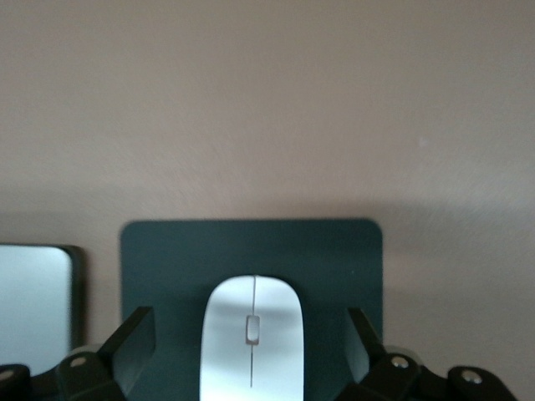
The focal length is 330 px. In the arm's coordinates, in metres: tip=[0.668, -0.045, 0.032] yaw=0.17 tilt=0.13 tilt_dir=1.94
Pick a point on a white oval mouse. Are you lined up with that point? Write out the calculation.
White oval mouse: pixel (253, 342)
Spot straight below the gripper: (253, 314)
Offset right in the picture ≈ -0.001 m
Offset up in the picture ≈ -0.015 m
Picture right, in the arm's axes = (cos(yaw), sin(yaw)) = (cos(0.17), sin(0.17)) = (0.986, 0.169)
Picture up, in the arm's axes = (-sin(yaw), cos(yaw)) = (-0.169, 0.986)
Move = offset right * picture right + offset up * picture up = -0.001 * (0.986, 0.169) + (-0.015) * (-0.169, 0.986) = (0.002, -0.015) m
Target = tip + move = (0.668, -0.045) + (0.002, -0.015) = (0.670, -0.060) m
Distance to move = sqrt(0.002^2 + (-0.015)^2) = 0.015 m
Lined up (within 0.02 m)? 0.015 < 0.02, so yes
